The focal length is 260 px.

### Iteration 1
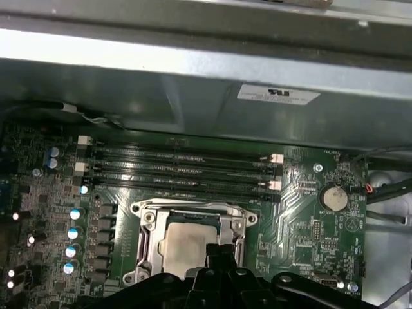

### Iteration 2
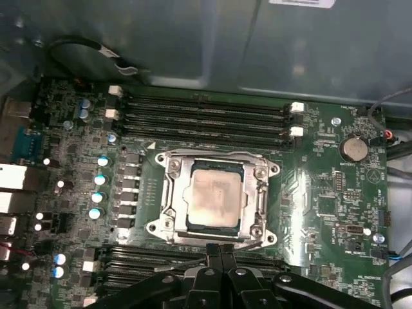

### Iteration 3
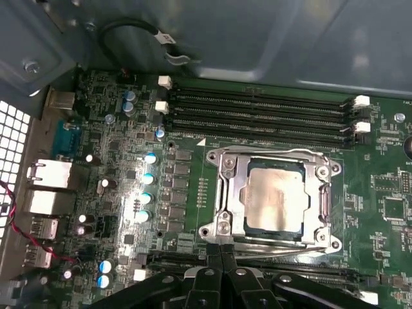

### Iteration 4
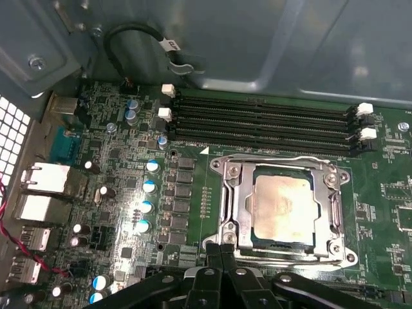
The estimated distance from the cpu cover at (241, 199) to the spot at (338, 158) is 8.3 cm.
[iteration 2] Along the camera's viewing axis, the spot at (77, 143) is 21.2 cm out.
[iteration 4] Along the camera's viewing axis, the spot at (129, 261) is 16.4 cm out.
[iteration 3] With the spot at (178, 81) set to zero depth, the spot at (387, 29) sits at -6.5 cm.
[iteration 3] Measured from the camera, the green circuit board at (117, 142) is 19.4 cm away.
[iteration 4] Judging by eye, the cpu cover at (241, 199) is 17.4 cm from the camera.
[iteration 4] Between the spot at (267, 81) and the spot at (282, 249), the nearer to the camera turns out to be the spot at (282, 249).
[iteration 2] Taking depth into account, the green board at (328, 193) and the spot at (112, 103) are 18.9 cm apart.
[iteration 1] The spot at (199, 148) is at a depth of 20.8 cm.
